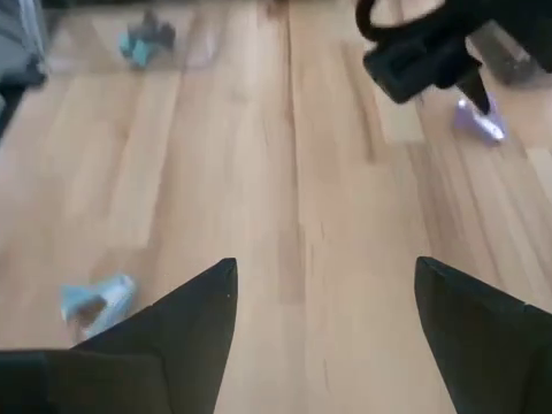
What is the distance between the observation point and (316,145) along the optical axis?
0.391 meters

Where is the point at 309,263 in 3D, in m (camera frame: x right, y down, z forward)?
(0.030, 0.049, 0.320)

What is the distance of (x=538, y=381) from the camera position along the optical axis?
0.058 m

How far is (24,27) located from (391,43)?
1.663 ft

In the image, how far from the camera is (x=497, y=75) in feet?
1.383

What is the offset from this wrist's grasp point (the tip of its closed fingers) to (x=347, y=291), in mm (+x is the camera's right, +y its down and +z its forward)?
(43, 50, 195)

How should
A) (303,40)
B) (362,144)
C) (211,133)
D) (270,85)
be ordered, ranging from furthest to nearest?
(303,40)
(270,85)
(211,133)
(362,144)

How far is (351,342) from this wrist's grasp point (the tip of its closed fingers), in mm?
198

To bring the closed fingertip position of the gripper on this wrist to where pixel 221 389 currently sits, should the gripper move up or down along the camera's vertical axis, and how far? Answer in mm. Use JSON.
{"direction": "down", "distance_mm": 115}

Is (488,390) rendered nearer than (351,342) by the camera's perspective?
Yes

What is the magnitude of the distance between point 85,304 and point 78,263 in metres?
0.055

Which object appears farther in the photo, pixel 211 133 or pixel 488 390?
pixel 211 133

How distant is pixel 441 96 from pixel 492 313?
403 mm

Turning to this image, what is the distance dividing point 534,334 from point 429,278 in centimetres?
3.4

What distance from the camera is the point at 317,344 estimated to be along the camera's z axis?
11.17 inches

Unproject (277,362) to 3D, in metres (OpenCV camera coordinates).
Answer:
(0.002, 0.117, 0.280)

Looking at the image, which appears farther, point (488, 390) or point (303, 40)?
point (303, 40)

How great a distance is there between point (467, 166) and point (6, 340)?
43.7cm

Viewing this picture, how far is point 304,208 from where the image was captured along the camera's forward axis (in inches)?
13.82

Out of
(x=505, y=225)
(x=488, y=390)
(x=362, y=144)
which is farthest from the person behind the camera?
(x=362, y=144)

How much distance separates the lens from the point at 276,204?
35.6cm

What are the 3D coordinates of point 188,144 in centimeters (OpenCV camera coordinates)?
(-9.4, -6.8, 40.9)

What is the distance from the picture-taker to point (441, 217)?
33.1 cm

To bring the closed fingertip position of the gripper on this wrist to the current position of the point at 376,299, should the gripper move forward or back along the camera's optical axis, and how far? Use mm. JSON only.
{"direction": "forward", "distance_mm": 189}

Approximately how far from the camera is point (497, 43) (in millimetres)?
420

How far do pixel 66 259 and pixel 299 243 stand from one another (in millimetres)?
212

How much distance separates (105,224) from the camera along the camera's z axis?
363 millimetres
